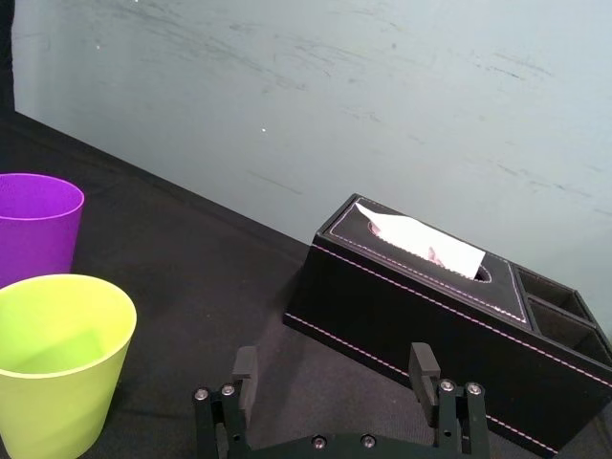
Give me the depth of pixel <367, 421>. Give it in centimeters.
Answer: 28
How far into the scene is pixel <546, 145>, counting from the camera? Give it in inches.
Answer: 22
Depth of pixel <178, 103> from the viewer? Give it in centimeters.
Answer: 75
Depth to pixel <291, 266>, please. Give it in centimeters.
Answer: 42
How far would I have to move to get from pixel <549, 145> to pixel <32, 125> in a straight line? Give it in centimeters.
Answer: 75
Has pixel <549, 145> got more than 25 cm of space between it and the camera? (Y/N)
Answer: Y
